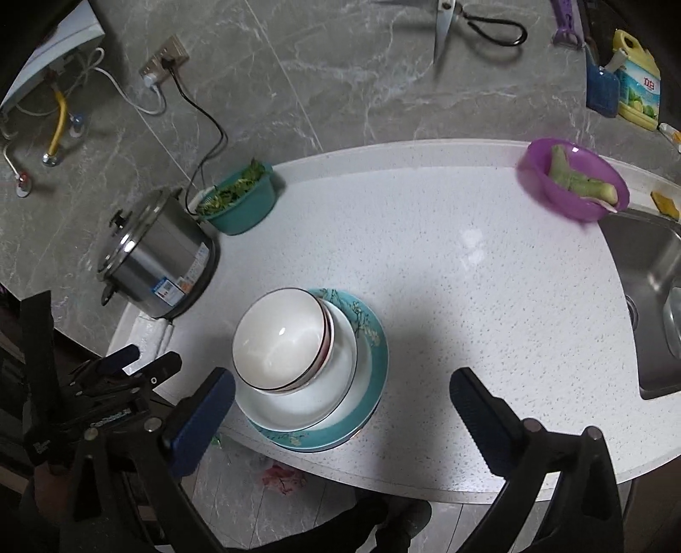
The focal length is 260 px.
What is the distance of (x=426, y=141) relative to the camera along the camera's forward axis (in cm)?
44.4

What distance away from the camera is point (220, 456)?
3.836 feet

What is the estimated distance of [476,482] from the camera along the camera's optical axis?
198 mm

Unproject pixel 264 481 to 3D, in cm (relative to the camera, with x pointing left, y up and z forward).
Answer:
(39.6, -95.2, 104.0)

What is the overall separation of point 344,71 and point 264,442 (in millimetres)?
626

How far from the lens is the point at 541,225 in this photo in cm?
32.9

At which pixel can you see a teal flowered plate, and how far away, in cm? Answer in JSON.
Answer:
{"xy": [375, 340], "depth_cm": 27.3}

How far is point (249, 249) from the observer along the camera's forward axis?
1.735ft

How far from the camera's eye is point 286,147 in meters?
0.534

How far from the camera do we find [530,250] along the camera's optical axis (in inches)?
12.46

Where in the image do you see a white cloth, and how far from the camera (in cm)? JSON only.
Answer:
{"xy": [149, 335], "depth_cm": 47.0}

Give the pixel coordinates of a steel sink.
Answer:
[651, 272]

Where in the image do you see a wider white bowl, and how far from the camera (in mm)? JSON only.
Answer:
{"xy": [336, 383], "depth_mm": 243}

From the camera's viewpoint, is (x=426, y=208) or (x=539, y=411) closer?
(x=539, y=411)

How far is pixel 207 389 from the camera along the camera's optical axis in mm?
87

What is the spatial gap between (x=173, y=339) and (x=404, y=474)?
506mm

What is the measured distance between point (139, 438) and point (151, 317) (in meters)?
0.556

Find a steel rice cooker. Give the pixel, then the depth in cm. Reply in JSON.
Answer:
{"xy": [155, 255], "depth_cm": 39.2}

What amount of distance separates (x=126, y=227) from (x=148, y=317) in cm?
24.3

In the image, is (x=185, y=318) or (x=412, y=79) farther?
(x=185, y=318)

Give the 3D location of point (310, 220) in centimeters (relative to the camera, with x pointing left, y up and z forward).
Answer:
(6.3, 14.9, 50.8)

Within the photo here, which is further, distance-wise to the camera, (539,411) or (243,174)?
(243,174)
